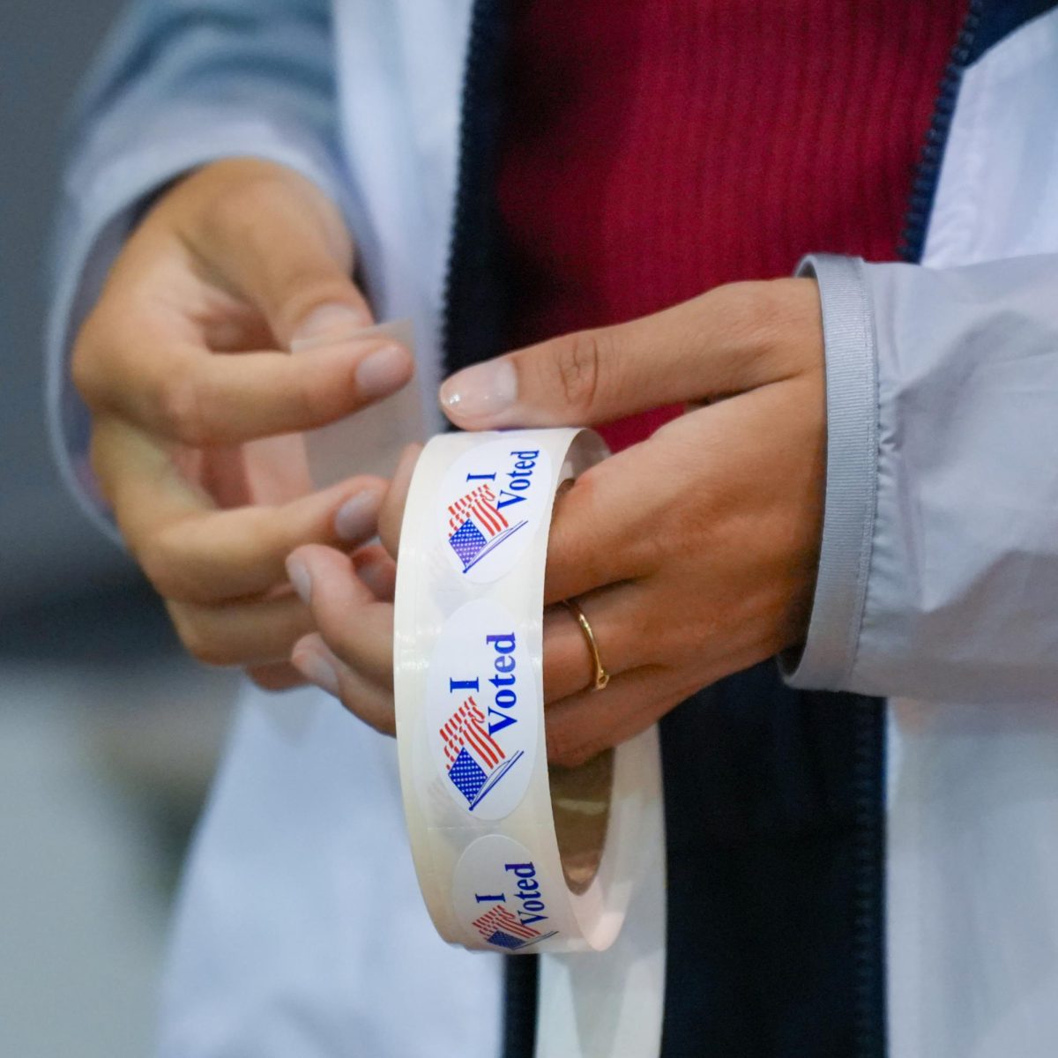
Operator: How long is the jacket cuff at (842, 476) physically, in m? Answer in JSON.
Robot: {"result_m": 0.084}
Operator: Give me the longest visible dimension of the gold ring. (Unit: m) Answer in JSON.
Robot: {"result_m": 0.019}
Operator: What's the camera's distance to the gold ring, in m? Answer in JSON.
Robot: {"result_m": 0.332}
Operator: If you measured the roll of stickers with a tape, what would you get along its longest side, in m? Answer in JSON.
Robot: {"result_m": 0.100}
